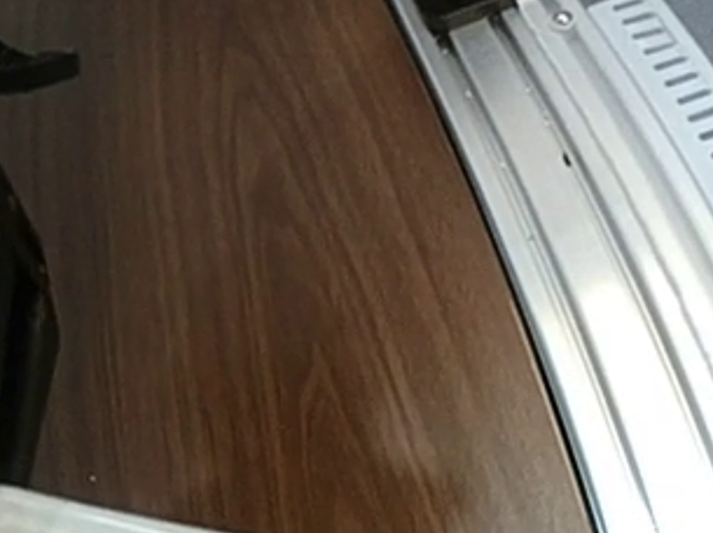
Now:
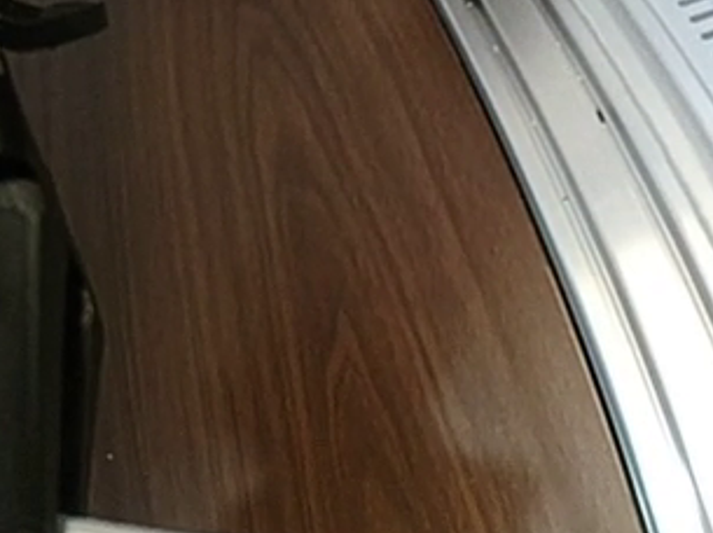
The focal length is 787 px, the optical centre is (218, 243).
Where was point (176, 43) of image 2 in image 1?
[163, 82]
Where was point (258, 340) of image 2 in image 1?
[236, 369]
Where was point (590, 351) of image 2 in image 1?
[551, 385]
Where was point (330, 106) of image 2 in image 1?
[309, 147]
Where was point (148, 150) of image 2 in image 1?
[134, 186]
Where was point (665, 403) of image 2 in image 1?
[621, 431]
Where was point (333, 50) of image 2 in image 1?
[313, 93]
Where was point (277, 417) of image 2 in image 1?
[252, 442]
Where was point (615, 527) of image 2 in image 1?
out of view
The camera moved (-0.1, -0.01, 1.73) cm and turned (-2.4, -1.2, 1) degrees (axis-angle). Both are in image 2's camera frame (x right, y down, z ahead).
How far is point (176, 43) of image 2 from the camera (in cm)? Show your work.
In image 1: (163, 82)
Lens distortion: small
With the camera's turn undone = (163, 82) rotated by (2.4, 1.2, -1) degrees = (176, 48)
Disparity in y = 48 − 43 = 5 px, too small to triangulate
Depth by eye ≈ 43.3 cm
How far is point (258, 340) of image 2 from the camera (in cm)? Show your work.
In image 1: (236, 369)
Lens distortion: small
With the camera's turn undone = (236, 369) rotated by (2.4, 1.2, -1) degrees = (254, 335)
Disparity in y = 335 − 340 = -5 px, too small to triangulate
Depth by eye ≈ 32.4 cm
